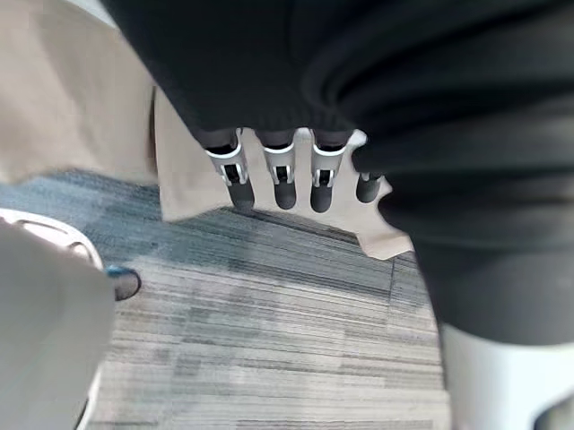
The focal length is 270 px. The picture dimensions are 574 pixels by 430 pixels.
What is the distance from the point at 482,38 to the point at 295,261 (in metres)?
0.57

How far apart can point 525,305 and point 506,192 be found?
0.03 meters

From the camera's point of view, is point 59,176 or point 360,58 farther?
point 59,176

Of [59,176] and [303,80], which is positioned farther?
[59,176]

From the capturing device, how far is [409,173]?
2.50 inches

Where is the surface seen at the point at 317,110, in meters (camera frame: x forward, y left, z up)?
(0.080, -0.007, 0.033)

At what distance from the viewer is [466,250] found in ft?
0.21

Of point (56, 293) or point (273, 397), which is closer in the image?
point (56, 293)

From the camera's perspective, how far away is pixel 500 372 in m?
0.07

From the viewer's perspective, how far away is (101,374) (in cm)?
45.6

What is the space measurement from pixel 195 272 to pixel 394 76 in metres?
0.53

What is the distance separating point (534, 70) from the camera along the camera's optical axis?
4.4cm

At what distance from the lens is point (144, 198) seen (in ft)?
1.65

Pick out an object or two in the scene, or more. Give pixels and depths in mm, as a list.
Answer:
- beige bed skirt (80, 107): 197 mm

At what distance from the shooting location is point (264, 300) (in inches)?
22.24

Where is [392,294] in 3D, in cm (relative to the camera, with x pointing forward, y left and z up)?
(69.3, -24.9, -18.0)

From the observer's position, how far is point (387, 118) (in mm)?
62

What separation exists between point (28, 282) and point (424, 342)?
0.80 m
